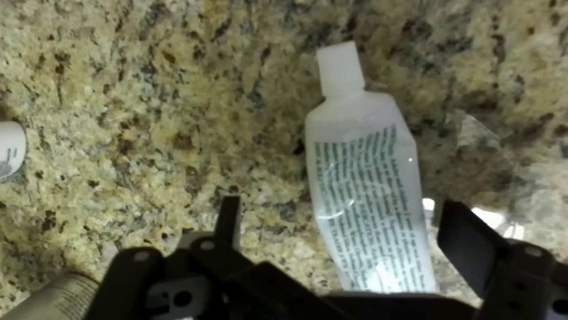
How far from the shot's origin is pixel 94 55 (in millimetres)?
190

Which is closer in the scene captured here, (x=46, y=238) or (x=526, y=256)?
(x=526, y=256)

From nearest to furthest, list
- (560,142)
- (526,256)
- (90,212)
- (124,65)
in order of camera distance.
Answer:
(526,256) → (560,142) → (124,65) → (90,212)

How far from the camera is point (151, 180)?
0.202m

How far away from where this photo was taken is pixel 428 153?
0.163 metres

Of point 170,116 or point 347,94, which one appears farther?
point 170,116

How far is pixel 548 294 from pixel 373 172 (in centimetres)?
7.1

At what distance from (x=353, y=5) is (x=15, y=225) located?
0.803ft

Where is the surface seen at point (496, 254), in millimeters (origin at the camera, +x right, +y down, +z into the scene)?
(71, 31, 123)

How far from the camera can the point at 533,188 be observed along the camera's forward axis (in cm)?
15.7

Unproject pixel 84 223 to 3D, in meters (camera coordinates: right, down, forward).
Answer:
(-0.122, 0.039, 0.221)

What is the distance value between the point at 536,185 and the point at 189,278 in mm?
144

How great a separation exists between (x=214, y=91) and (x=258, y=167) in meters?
0.043

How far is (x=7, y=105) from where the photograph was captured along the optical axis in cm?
21.2

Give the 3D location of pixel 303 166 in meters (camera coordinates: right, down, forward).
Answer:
(0.010, 0.003, 0.179)

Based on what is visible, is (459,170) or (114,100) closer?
(459,170)

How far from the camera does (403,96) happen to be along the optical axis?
0.525 ft

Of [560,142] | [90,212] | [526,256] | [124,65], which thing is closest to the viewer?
[526,256]

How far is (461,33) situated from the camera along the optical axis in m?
0.149

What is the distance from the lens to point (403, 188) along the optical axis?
0.148 metres

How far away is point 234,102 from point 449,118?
0.097 metres

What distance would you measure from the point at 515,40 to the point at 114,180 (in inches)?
8.04

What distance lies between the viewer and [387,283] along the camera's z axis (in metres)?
0.160
